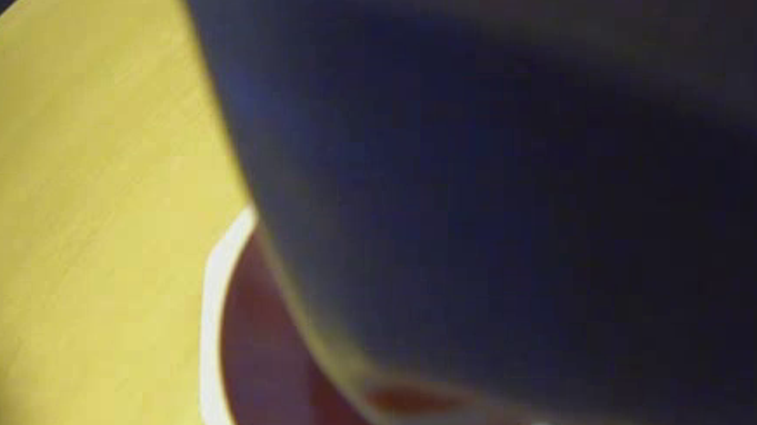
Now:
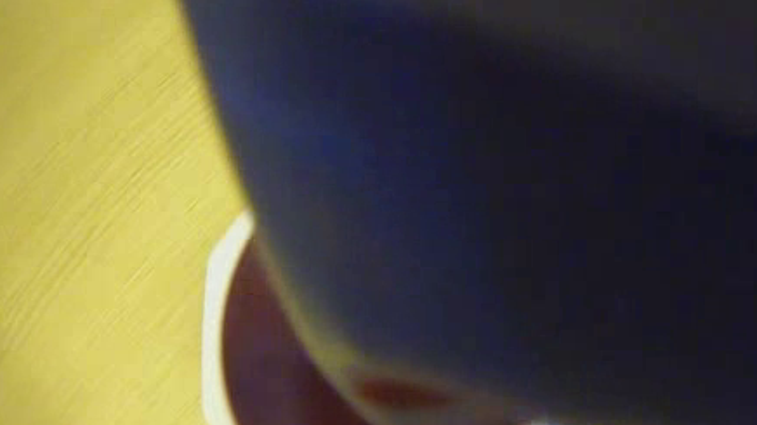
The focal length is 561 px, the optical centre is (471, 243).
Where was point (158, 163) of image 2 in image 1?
[149, 181]
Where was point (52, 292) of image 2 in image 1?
[60, 299]
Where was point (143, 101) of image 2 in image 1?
[134, 128]
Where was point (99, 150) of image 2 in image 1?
[98, 173]
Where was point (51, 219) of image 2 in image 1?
[57, 235]
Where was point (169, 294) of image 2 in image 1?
[161, 293]
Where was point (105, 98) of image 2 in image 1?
[100, 127]
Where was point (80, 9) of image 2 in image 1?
[74, 49]
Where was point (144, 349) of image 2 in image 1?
[141, 343]
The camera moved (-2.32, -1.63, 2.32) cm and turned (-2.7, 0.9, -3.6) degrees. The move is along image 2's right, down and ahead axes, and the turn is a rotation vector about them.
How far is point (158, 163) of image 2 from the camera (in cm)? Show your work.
In image 1: (149, 181)
Lens distortion: too large to triangulate
Depth: about 20.8 cm
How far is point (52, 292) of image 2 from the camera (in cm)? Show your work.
In image 1: (60, 299)
Lens distortion: too large to triangulate
Depth: about 19.3 cm
